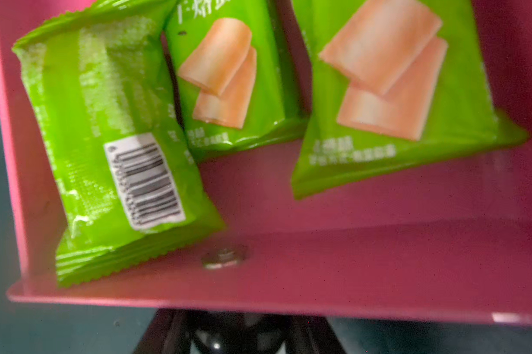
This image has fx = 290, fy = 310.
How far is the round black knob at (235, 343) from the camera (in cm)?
8.0
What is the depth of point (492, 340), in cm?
8.4
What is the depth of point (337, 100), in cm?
6.8
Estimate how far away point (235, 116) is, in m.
0.085
